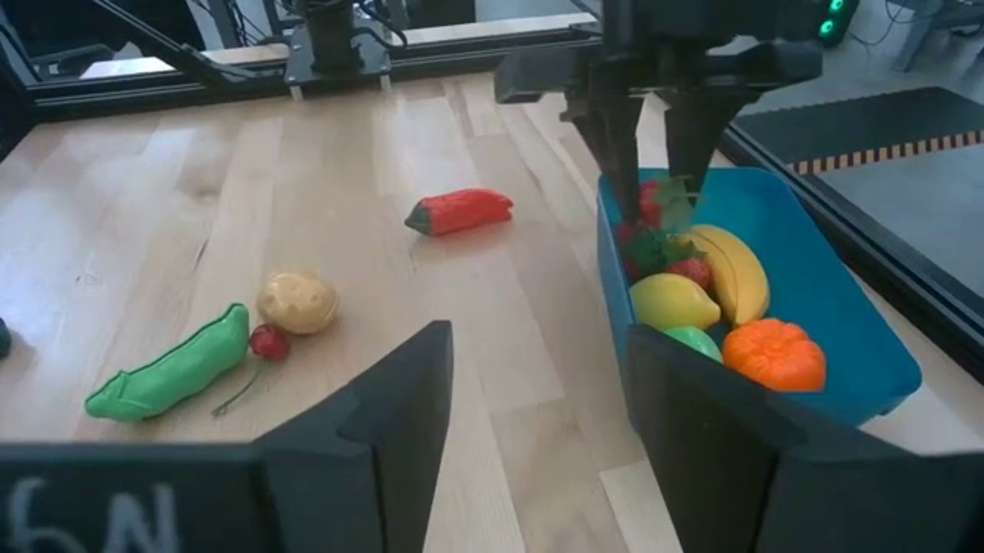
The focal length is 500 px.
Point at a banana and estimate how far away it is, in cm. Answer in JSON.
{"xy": [735, 268], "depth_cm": 32.5}
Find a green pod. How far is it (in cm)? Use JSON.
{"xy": [145, 390], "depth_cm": 27.5}
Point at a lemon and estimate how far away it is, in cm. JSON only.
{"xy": [674, 304], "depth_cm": 29.6}
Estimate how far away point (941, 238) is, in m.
1.687
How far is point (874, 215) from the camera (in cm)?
175.6
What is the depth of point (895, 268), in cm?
33.7
